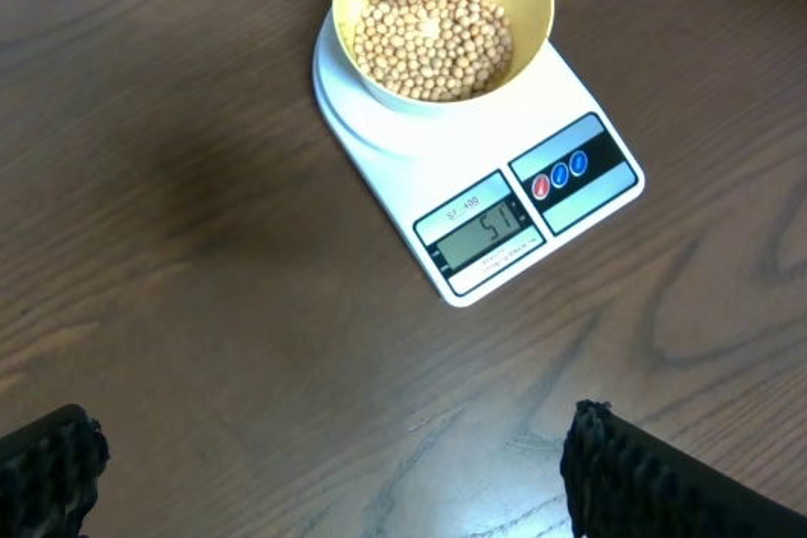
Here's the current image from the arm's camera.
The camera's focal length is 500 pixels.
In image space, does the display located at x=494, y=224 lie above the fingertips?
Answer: yes
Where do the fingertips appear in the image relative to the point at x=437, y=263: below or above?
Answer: below
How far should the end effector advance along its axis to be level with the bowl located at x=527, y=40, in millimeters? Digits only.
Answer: 242
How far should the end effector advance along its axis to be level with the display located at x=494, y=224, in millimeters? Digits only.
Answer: 220
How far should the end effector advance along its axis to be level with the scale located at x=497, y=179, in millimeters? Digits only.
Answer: 233
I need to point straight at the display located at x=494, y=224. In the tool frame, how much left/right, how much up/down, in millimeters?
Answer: 99 right and 42 down
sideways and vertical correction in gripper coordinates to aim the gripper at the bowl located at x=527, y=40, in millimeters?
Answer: 110 right and 63 up
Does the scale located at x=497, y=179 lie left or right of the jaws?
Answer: right
